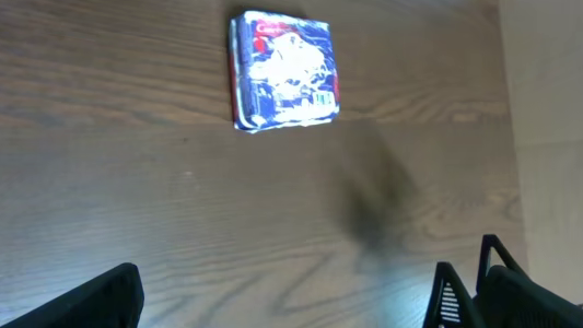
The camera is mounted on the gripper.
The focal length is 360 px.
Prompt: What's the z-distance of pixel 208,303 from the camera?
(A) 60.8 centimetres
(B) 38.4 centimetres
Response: (B)

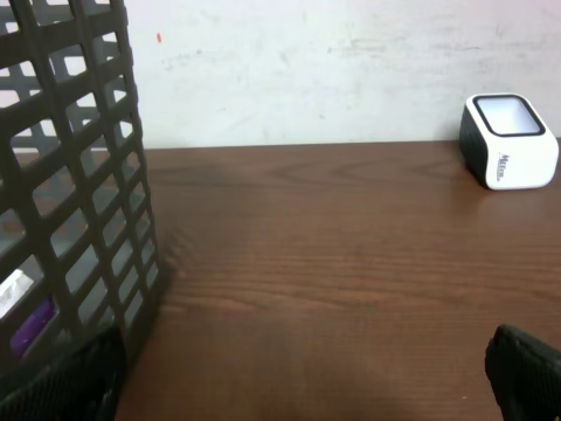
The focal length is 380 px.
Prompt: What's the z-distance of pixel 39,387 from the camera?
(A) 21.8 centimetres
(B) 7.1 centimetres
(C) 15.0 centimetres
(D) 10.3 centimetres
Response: (B)

